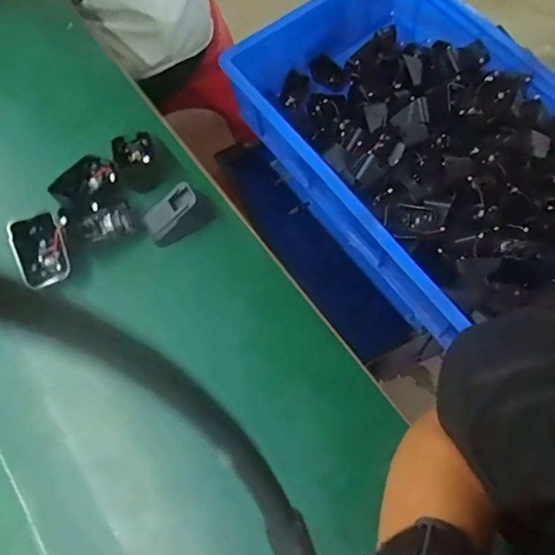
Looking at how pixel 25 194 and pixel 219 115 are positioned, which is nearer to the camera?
pixel 25 194

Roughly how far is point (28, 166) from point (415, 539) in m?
0.692

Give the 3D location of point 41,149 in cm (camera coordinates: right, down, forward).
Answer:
(-33.0, -18.3, 73.2)

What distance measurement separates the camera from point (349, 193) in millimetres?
704

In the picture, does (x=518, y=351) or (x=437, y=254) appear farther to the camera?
(x=437, y=254)

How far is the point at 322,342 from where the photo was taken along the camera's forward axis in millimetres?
497

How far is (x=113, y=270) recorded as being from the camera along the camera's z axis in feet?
1.746

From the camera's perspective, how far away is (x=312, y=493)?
1.453 ft

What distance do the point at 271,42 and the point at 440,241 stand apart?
0.441 meters

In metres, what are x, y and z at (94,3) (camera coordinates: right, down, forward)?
(-0.268, -0.406, 0.746)

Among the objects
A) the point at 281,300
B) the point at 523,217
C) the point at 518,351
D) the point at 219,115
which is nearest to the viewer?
the point at 518,351

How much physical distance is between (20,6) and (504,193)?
686mm

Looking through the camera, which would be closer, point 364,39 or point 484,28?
point 484,28

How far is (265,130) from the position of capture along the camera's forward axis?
0.868 meters

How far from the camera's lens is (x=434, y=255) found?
2.228ft

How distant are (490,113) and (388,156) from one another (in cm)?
16.0

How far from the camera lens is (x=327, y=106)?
826 mm

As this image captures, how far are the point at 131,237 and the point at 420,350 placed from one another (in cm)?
80.7

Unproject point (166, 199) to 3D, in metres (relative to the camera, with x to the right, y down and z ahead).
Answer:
(-0.111, -0.081, 0.522)

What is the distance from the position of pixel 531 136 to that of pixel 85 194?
598mm

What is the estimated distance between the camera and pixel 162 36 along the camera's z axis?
769 mm

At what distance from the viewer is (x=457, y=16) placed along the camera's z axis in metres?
0.803

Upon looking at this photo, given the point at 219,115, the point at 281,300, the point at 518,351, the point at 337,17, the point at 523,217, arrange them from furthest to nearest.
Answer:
the point at 219,115, the point at 337,17, the point at 523,217, the point at 281,300, the point at 518,351
